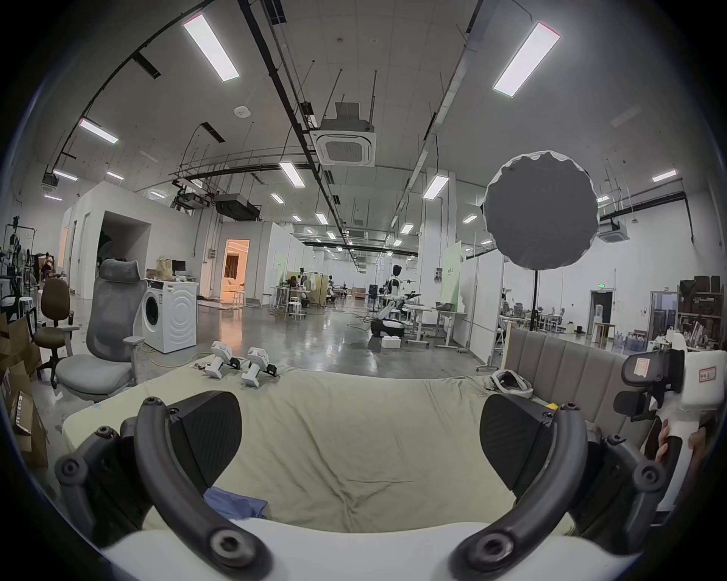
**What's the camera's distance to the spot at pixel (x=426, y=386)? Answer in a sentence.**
Seen from the camera, the spot at pixel (x=426, y=386) lies at a depth of 1.13 m.

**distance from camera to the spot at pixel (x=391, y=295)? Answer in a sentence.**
Along the camera's viewing axis, the spot at pixel (x=391, y=295) is 4.52 m out.

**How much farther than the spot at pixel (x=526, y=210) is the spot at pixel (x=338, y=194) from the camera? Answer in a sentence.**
Taking the spot at pixel (x=526, y=210) as the reference, the spot at pixel (x=338, y=194) is farther away by 6.92 m.

